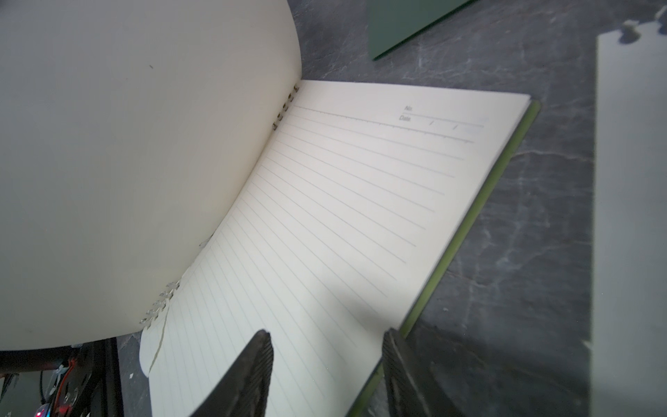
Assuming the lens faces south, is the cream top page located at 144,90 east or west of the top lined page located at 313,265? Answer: east
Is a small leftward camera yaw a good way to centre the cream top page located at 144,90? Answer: yes
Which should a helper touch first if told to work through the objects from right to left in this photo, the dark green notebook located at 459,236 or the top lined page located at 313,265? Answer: the dark green notebook
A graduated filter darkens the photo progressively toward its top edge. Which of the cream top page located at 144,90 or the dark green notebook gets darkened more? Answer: the cream top page
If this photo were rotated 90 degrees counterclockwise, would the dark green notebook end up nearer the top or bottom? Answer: top
